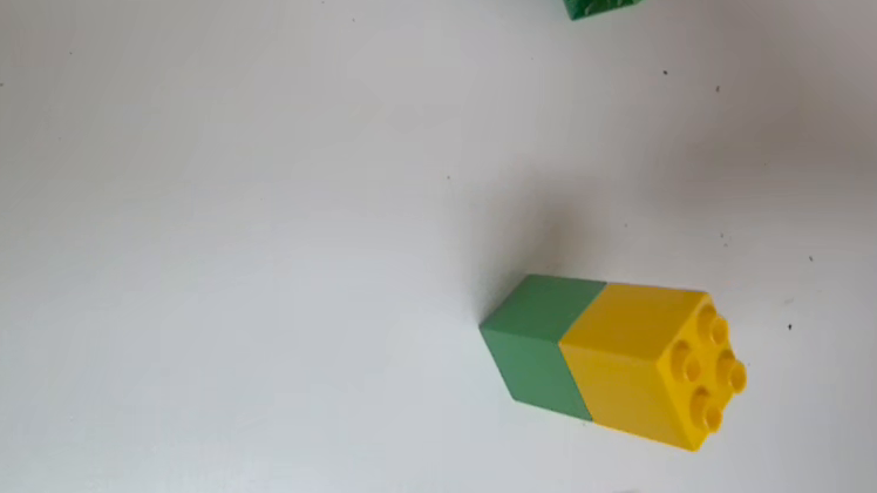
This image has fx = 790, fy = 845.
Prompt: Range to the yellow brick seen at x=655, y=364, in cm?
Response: Estimated at 22.5 centimetres.

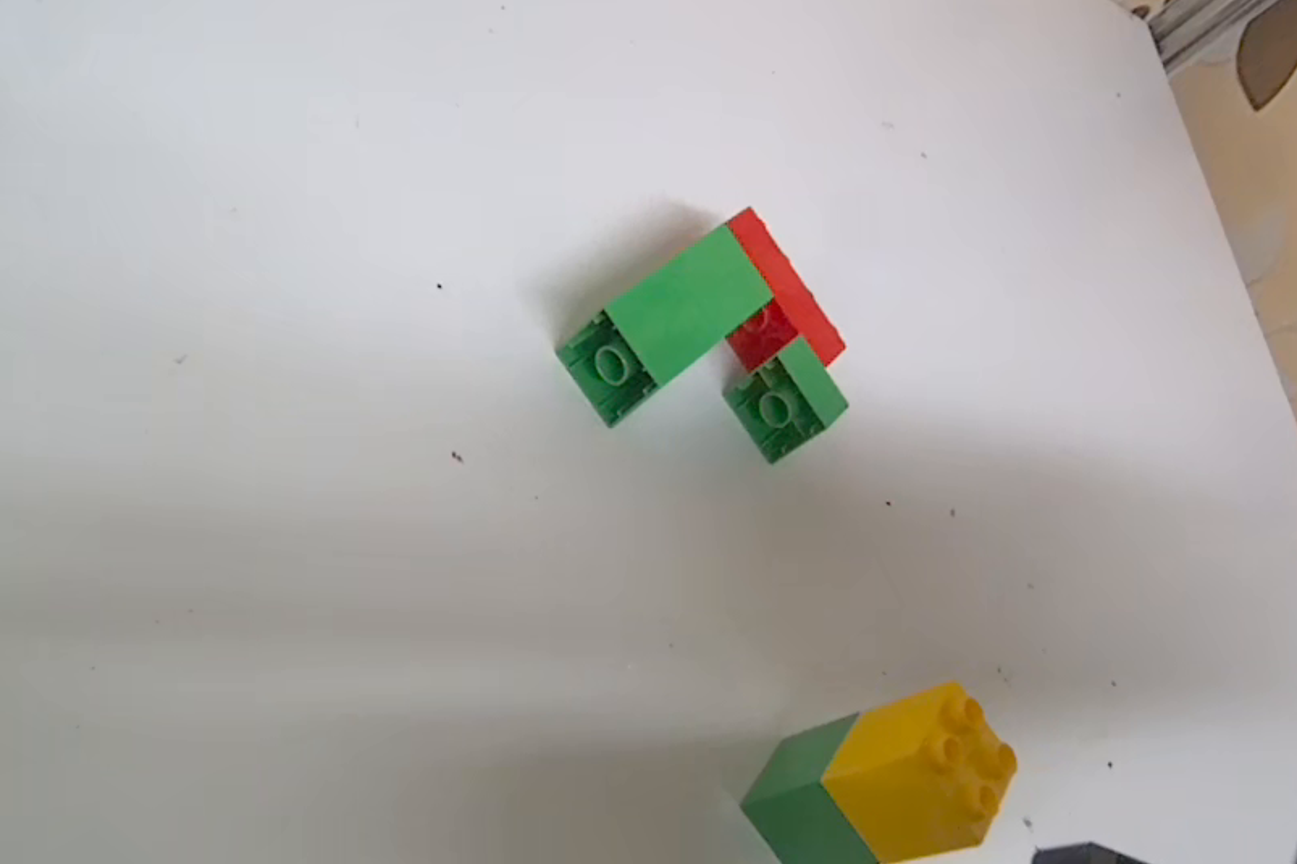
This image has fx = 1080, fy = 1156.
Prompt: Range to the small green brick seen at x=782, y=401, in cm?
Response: Estimated at 39.3 centimetres.

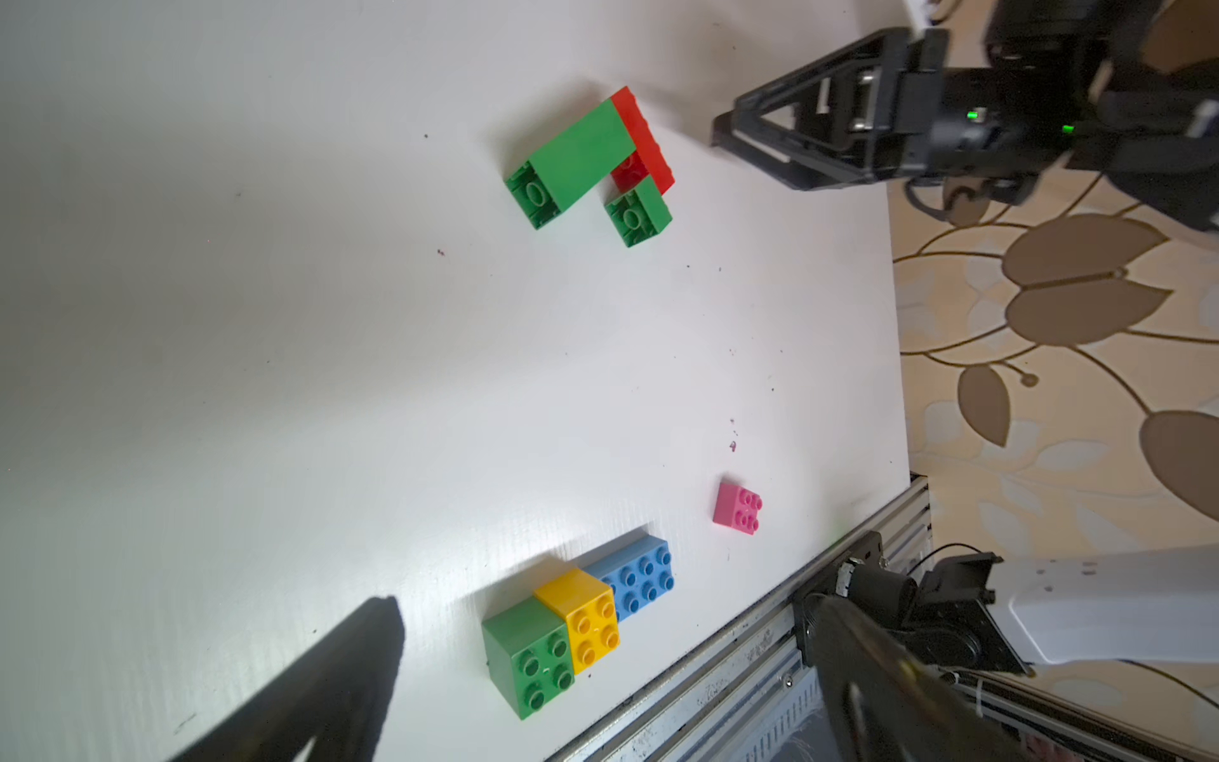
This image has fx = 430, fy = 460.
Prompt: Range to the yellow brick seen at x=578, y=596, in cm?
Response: Estimated at 23.3 centimetres.

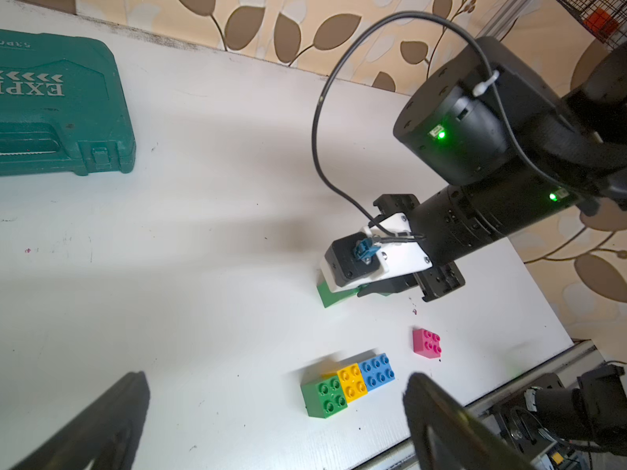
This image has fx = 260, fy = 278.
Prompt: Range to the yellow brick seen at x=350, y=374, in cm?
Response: Estimated at 30.3 centimetres.

